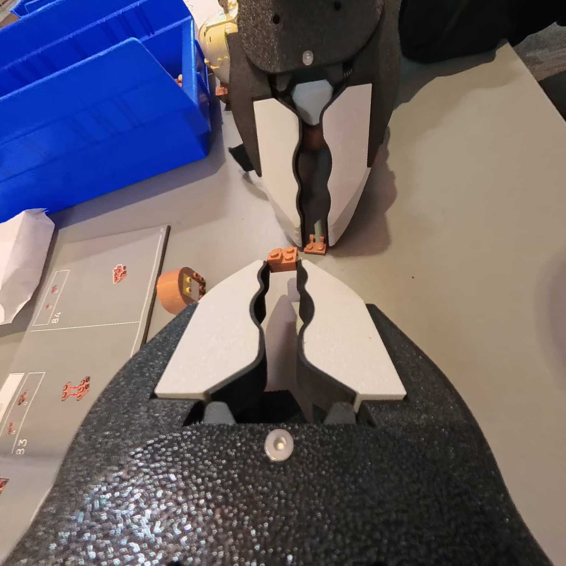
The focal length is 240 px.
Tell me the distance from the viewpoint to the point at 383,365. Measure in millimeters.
70 millimeters

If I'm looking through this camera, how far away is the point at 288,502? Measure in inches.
1.6 inches

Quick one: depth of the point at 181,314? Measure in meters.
0.088 meters

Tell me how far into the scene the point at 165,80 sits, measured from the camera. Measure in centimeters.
18.5 centimeters

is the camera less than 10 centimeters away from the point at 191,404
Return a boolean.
True

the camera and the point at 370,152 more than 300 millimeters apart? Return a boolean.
False

